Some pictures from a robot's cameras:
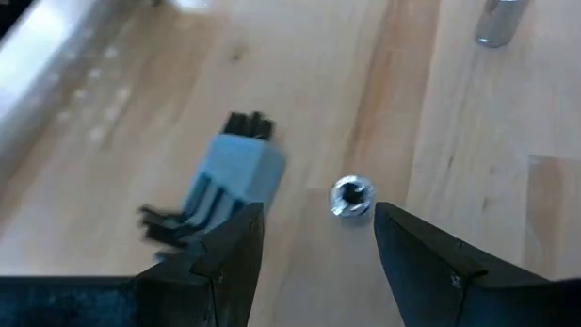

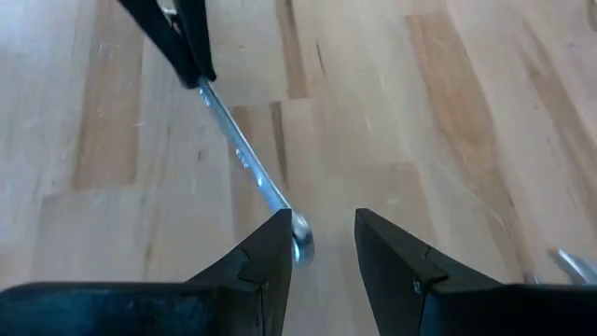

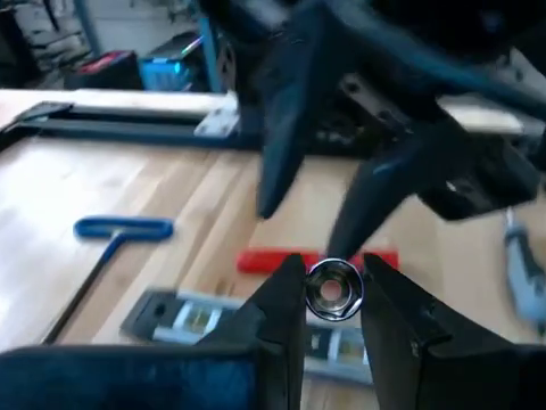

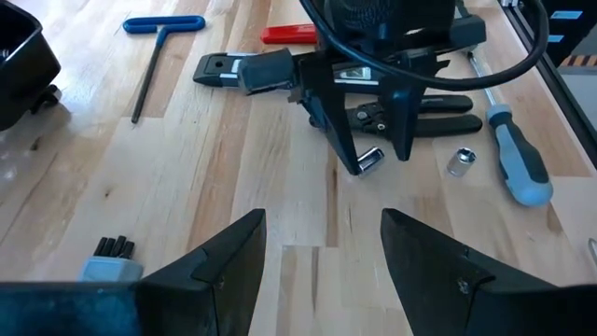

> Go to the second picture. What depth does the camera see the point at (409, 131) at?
149 millimetres
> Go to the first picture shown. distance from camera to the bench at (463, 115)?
137 millimetres
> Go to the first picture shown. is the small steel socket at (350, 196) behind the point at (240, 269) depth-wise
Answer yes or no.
yes
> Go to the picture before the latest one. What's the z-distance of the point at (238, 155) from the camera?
493 millimetres
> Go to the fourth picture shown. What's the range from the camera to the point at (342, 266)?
224 millimetres
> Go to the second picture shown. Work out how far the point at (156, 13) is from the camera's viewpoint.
120 millimetres
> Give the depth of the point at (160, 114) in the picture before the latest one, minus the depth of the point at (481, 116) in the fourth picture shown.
268 millimetres
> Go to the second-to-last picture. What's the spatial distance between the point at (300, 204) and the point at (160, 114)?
293 millimetres
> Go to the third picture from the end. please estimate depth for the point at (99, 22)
174 millimetres
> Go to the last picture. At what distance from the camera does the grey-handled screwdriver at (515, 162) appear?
246 millimetres
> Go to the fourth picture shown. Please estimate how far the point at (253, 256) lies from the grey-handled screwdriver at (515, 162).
251 millimetres
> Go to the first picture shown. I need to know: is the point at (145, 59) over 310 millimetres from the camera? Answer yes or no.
no
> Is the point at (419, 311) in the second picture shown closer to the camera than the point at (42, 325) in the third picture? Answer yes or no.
yes
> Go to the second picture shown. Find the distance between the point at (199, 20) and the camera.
130 millimetres
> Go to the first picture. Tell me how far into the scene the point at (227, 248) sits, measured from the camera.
70 millimetres
